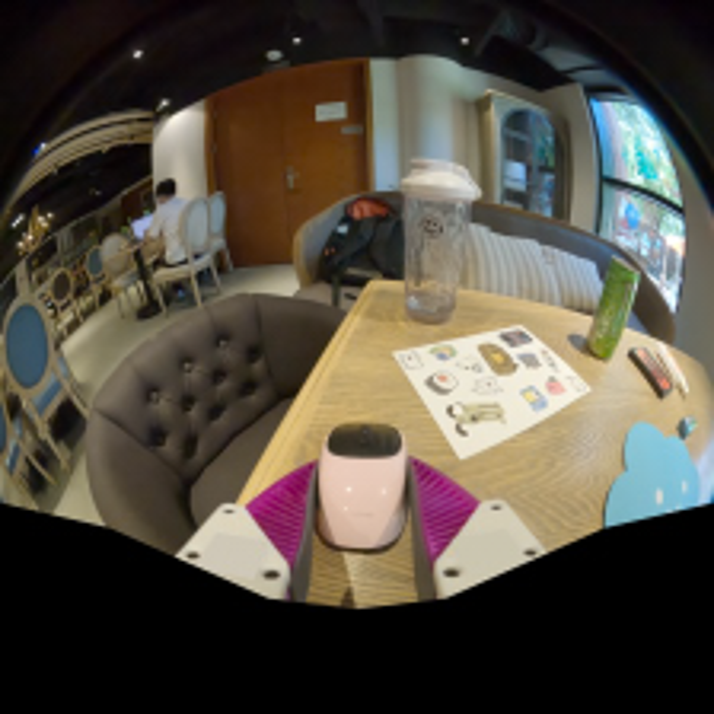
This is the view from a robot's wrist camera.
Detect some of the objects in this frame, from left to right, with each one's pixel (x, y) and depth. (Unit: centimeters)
- brown tufted armchair: [180, 428], 44.1 cm
- blue upholstered chair: [196, 218], 180.4 cm
- blue upholstered chair: [215, 205], 216.0 cm
- wooden door: [278, 167], 236.5 cm
- black backpack: [364, 243], 108.1 cm
- clear plastic cup: [438, 196], 26.6 cm
- sticker sheet: [489, 390], 26.5 cm
- striped cushion: [511, 266], 95.1 cm
- striped cushion: [578, 278], 89.3 cm

